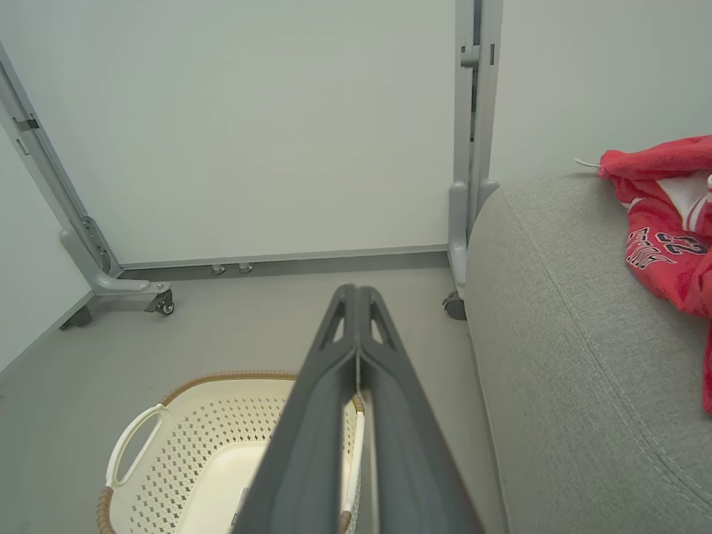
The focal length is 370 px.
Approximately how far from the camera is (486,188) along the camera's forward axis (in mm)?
813

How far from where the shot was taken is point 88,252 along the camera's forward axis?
0.883 metres

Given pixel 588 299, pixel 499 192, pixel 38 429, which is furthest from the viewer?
pixel 38 429

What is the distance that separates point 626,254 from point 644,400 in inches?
5.61

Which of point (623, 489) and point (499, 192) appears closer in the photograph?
point (623, 489)

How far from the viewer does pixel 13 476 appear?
59.3cm

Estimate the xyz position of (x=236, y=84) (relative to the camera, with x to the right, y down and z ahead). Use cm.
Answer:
(-25.0, -38.0, 74.4)

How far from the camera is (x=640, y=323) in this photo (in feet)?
0.891

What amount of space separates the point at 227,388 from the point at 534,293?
1.429ft

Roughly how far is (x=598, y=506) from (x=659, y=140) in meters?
0.793

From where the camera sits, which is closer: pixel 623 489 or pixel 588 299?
pixel 623 489

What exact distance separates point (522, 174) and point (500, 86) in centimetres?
19.3

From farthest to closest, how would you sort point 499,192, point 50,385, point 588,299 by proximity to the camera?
point 50,385
point 499,192
point 588,299

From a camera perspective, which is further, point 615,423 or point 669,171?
point 669,171

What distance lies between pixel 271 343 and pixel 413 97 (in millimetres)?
596

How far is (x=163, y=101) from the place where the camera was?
2.528 feet

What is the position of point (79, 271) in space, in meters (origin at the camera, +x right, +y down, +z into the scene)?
(-0.697, 0.011, 0.879)

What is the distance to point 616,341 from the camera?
27.2 cm

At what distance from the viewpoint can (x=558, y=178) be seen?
492mm

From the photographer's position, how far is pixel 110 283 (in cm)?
90.5

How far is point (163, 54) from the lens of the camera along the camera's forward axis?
720 mm

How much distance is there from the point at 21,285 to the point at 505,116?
1077 millimetres

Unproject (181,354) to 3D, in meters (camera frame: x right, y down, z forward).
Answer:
(-0.392, 0.198, 0.798)
